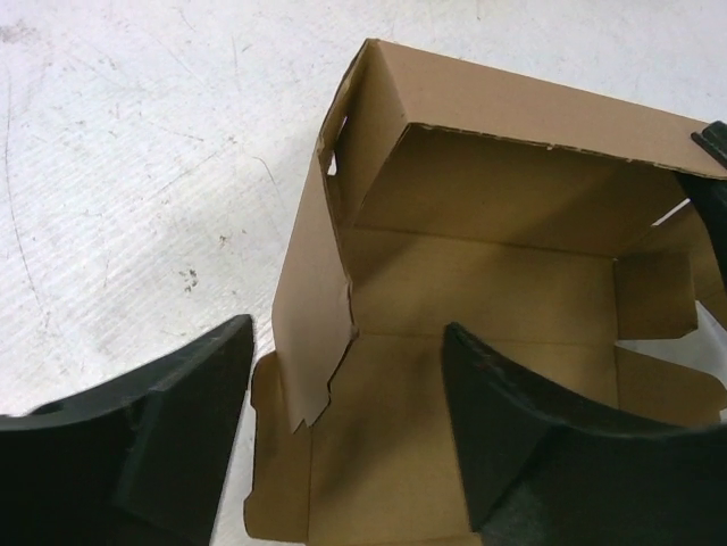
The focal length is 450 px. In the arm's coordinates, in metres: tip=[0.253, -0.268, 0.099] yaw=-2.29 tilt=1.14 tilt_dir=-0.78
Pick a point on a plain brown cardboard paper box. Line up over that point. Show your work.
Plain brown cardboard paper box: at (493, 199)
Where the gripper would land: (333, 350)
Offset right in the image ≈ 0.063 m
Offset up in the image ≈ 0.060 m
Image right, in the arm's axes = (cos(yaw), sin(yaw)) = (cos(-2.29), sin(-2.29)) = (-0.659, -0.752)
Image up, in the arm's axes = (-sin(yaw), cos(yaw)) = (0.752, -0.659)
Move = offset right × image right + offset up × image up = 0.063 × (-0.659, -0.752) + 0.060 × (0.752, -0.659) = (0.004, -0.087) m
New position = tip + move = (0.253, -0.268) + (0.004, -0.087) = (0.257, -0.355) m
Length of the move = √(0.004² + (-0.087)²) = 0.087 m
Lined up to begin with (within 0.02 m)? 0.087 ≥ 0.02, so no
